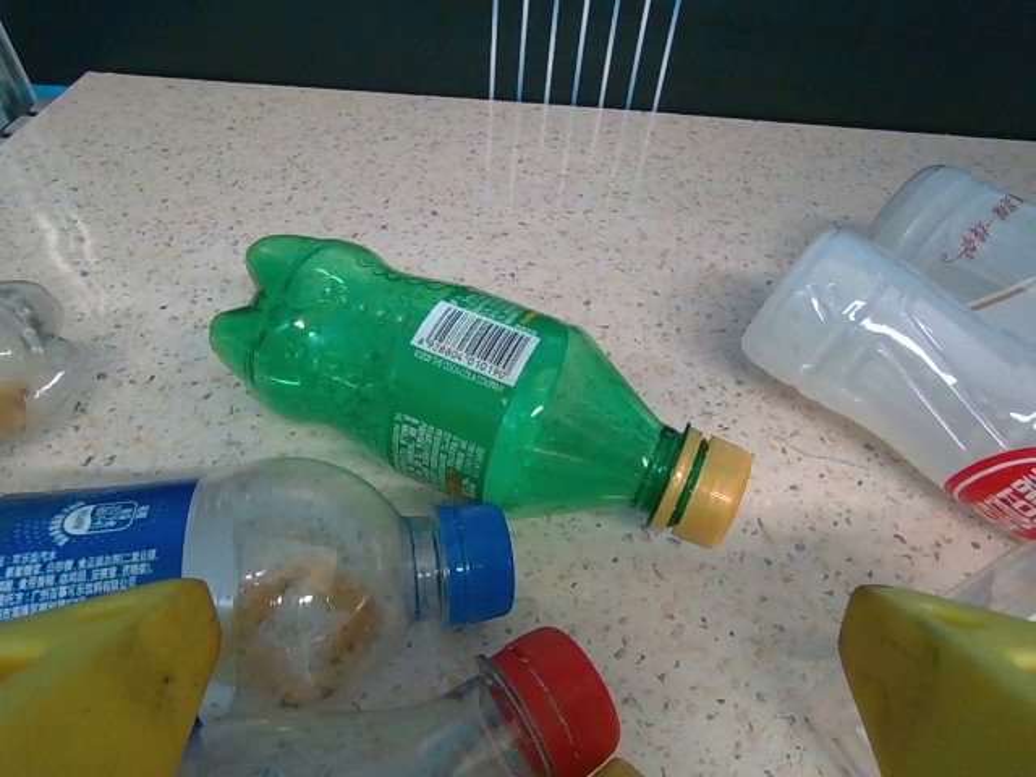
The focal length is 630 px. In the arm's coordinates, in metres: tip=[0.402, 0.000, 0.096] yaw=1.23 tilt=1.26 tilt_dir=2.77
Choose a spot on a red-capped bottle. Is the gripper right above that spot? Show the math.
Red-capped bottle: at (547, 693)
Where the gripper would land: (505, 719)
Error right in the picture ≈ 0.008 m
Error up in the picture ≈ 0.004 m
Picture right, in the arm's axes = (cos(yaw), sin(yaw)) = (cos(1.23), sin(1.23)) = (0.334, 0.942)
Picture up, in the arm's axes = (-sin(yaw), cos(yaw)) = (-0.942, 0.334)
Move = error right × picture right + error up × picture up = 0.008 × (0.334, 0.942) + 0.004 × (-0.942, 0.334) = (-0.001, 0.009) m
Target = tip + move = (0.402, 0.000) + (-0.001, 0.009) = (0.401, 0.009) m
Distance to move = √((-0.001)² + 0.009²) = 0.009 m
Lined up (within 0.02 m)? 0.009 < 0.02, so yes
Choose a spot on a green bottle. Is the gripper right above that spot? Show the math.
Green bottle: at (437, 389)
Where the gripper would land: (505, 719)
Error right in the picture ≈ -0.021 m
Error up in the picture ≈ 0.075 m
Picture right, in the arm's axes = (cos(yaw), sin(yaw)) = (cos(1.23), sin(1.23)) = (0.334, 0.942)
Picture up, in the arm's axes = (-sin(yaw), cos(yaw)) = (-0.942, 0.334)
Move = error right × picture right + error up × picture up = -0.021 × (0.334, 0.942) + 0.075 × (-0.942, 0.334) = (-0.078, 0.005) m
Target = tip + move = (0.402, 0.000) + (-0.078, 0.005) = (0.324, 0.005) m
Distance to move = √((-0.078)² + 0.005²) = 0.078 m
Lined up (within 0.02 m)? 0.078 ≥ 0.02, so no
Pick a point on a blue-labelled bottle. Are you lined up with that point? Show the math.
Blue-labelled bottle: at (292, 570)
Where the gripper would land: (505, 719)
Error right in the picture ≈ -0.046 m
Error up in the picture ≈ 0.023 m
Picture right, in the arm's axes = (cos(yaw), sin(yaw)) = (cos(1.23), sin(1.23)) = (0.334, 0.942)
Picture up, in the arm's axes = (-sin(yaw), cos(yaw)) = (-0.942, 0.334)
Move = error right × picture right + error up × picture up = -0.046 × (0.334, 0.942) + 0.023 × (-0.942, 0.334) = (-0.037, -0.036) m
Target = tip + move = (0.402, 0.000) + (-0.037, -0.036) = (0.365, -0.036) m
Distance to move = √((-0.037)² + (-0.036)²) = 0.052 m
Lined up (within 0.02 m)? 0.052 ≥ 0.02, so no
